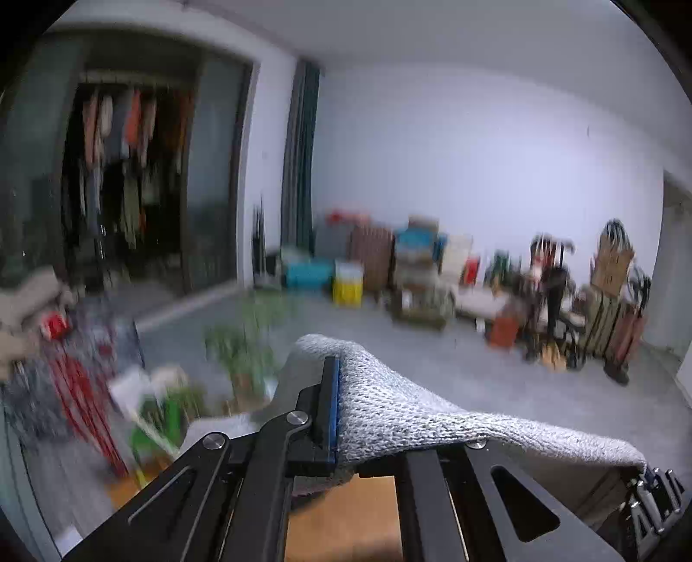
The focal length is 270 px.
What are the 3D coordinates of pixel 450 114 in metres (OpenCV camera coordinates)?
(0.996, -1.711, 1.915)

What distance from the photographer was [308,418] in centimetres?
7.7

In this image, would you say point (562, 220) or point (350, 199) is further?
point (350, 199)

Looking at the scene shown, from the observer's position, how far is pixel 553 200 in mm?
1747

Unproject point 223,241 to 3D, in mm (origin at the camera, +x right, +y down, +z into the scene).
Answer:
(-1122, -506, 2257)

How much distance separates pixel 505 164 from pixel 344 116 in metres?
1.683

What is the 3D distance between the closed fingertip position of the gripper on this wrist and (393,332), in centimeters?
191.8

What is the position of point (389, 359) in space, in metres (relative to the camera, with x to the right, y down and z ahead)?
(0.293, 0.409, 1.649)

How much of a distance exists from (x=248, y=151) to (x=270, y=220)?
0.774 metres

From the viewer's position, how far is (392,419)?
0.075m

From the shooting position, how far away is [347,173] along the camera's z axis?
253.4 cm

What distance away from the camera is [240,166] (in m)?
2.010

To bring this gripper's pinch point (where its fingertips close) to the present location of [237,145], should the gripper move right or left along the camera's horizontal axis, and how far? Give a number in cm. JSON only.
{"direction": "left", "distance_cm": 94.9}

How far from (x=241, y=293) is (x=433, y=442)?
96.00 inches

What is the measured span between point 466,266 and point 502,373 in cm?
97.8

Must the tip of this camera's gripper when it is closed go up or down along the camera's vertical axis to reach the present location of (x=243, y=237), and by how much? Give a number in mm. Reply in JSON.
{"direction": "up", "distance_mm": 583}

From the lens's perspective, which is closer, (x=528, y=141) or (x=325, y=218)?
(x=528, y=141)

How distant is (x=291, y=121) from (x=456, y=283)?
2.291m

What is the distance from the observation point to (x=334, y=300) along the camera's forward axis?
2412mm

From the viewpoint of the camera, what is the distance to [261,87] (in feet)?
5.836

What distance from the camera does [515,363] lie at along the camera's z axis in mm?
1689

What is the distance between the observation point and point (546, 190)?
1.755 m

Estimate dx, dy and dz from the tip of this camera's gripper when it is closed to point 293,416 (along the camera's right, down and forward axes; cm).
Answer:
(-1.6, 0.4, -5.4)

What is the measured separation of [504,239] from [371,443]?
2.545 m
